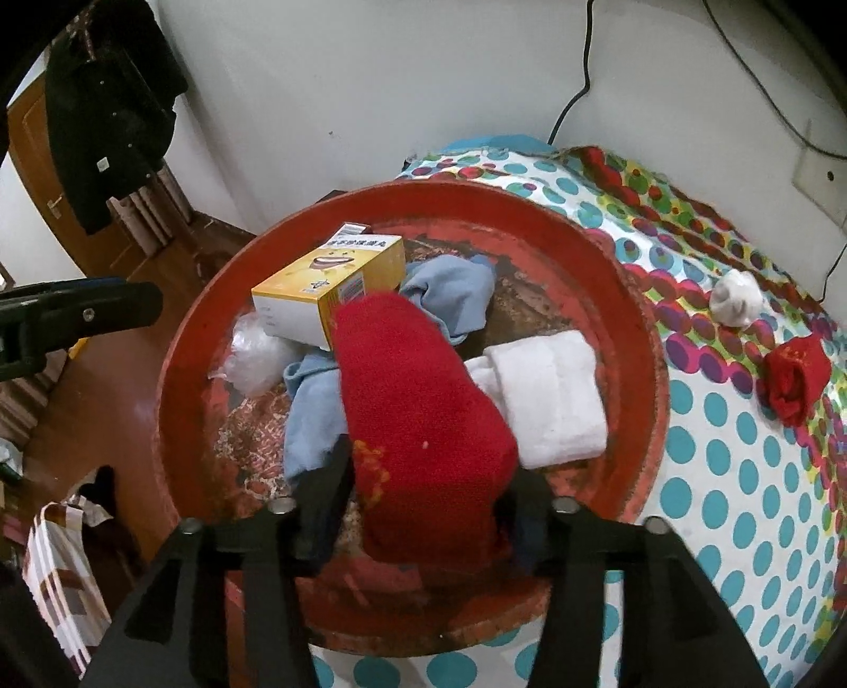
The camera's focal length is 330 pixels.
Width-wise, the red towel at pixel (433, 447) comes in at 45 mm.
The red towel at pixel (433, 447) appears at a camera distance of 88 mm.
